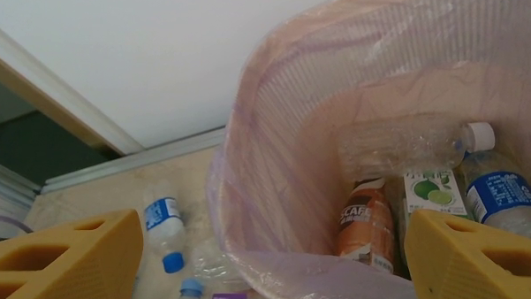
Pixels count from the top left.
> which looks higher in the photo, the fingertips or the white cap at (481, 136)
the white cap at (481, 136)
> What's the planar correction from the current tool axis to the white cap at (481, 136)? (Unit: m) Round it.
0.22 metres to the right, 0.13 metres down
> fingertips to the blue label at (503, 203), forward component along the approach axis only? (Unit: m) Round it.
0.17 metres
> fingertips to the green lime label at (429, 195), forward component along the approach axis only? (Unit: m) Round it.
0.21 metres
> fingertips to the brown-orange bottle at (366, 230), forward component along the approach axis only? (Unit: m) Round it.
0.18 metres
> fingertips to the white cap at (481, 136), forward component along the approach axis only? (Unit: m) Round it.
0.24 metres
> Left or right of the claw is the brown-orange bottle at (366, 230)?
right
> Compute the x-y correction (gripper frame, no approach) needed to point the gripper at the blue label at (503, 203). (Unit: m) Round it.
0.20 metres to the right, 0.15 metres down
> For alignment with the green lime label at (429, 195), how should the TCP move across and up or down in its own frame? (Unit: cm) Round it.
16 centimetres to the right, 18 centimetres down
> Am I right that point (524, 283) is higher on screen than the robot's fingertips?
no
